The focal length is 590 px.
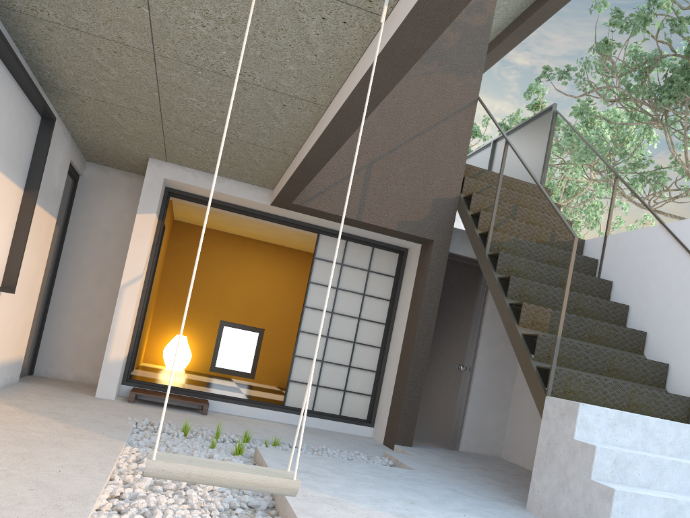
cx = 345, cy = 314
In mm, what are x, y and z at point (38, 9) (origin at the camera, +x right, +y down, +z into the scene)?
(-1534, -1532, 2979)

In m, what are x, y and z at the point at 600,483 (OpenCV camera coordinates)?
(1.37, 0.90, 3.18)

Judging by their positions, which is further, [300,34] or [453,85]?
[453,85]

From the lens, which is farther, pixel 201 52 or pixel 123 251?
pixel 123 251

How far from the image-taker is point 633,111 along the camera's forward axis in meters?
7.16

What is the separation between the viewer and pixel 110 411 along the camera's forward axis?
4.66m

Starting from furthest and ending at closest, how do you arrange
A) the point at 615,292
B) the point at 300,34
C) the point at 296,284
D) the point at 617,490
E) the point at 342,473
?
1. the point at 296,284
2. the point at 615,292
3. the point at 342,473
4. the point at 617,490
5. the point at 300,34

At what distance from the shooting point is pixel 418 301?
5782mm

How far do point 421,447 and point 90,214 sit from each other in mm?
4030

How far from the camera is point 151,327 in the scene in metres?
8.36

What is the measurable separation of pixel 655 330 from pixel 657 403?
0.76m

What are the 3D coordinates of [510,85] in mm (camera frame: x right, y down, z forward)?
(5175, -7187, 18609)

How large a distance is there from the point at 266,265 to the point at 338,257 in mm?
2732

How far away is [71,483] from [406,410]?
3.51 meters

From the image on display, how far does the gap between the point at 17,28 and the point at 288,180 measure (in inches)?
79.0

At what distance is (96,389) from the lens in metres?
5.70

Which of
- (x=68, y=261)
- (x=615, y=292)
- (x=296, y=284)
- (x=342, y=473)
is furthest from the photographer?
(x=296, y=284)

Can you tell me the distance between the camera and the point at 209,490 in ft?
10.2

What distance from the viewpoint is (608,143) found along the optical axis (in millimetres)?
8013

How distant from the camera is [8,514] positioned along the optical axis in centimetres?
213

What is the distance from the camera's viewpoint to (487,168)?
7.95m

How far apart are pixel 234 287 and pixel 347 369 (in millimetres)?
3030

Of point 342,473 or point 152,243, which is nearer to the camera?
point 342,473
